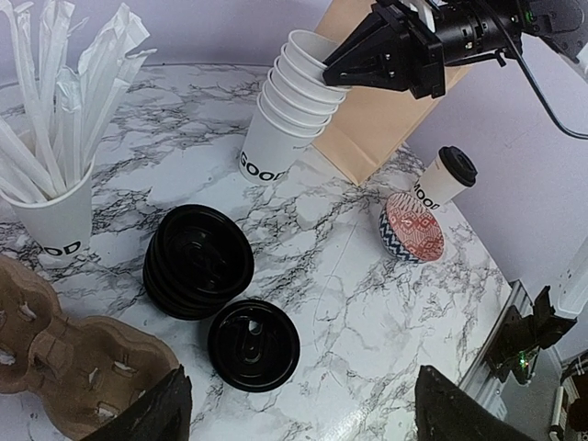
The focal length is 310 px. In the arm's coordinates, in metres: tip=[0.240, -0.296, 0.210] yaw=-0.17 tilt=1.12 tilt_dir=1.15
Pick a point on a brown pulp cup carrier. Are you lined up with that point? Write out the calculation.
Brown pulp cup carrier: at (88, 367)
Spot straight below the gripper: (203, 405)
Gap right in the image ≈ -0.107 m
Gap up in the image ≈ 0.012 m
Image right, in the arm's axes = (cos(yaw), sin(yaw)) = (cos(-0.17), sin(-0.17)) = (0.986, -0.169)
Image up, in the arm's axes = (-sin(yaw), cos(yaw)) = (0.169, 0.986)
Move = gap right · image right + gap up · image up = -0.107 · (0.986, -0.169) + 0.012 · (0.169, 0.986) = (-0.103, 0.030) m
Target = tip + move = (0.240, -0.296) + (-0.103, 0.030) = (0.137, -0.266) m
Length of the move = √((-0.103)² + 0.030²) = 0.107 m
Lined up (within 0.02 m)? 0.107 ≥ 0.02, so no
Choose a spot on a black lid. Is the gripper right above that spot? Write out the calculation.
Black lid: at (254, 342)
Spot straight below the gripper: (203, 405)
Gap right in the image ≈ 0.043 m
Gap up in the image ≈ 0.067 m
Image right, in the arm's axes = (cos(yaw), sin(yaw)) = (cos(-0.17), sin(-0.17)) = (0.986, -0.169)
Image up, in the arm's axes = (-sin(yaw), cos(yaw)) = (0.169, 0.986)
Move = gap right · image right + gap up · image up = 0.043 · (0.986, -0.169) + 0.067 · (0.169, 0.986) = (0.054, 0.059) m
Target = tip + move = (0.240, -0.296) + (0.054, 0.059) = (0.294, -0.237) m
Length of the move = √(0.054² + 0.059²) = 0.080 m
Lined up (within 0.02 m)? 0.080 ≥ 0.02, so no
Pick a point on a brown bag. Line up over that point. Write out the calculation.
Brown bag: at (374, 119)
Spot straight below the gripper: (203, 405)
Gap right in the image ≈ 0.167 m
Gap up in the image ≈ 0.374 m
Image right, in the arm's axes = (cos(yaw), sin(yaw)) = (cos(-0.17), sin(-0.17)) = (0.986, -0.169)
Image up, in the arm's axes = (-sin(yaw), cos(yaw)) = (0.169, 0.986)
Move = gap right · image right + gap up · image up = 0.167 · (0.986, -0.169) + 0.374 · (0.169, 0.986) = (0.228, 0.341) m
Target = tip + move = (0.240, -0.296) + (0.228, 0.341) = (0.468, 0.045) m
Length of the move = √(0.228² + 0.341²) = 0.410 m
Already lined up (within 0.02 m)? 0.410 ≥ 0.02, so no
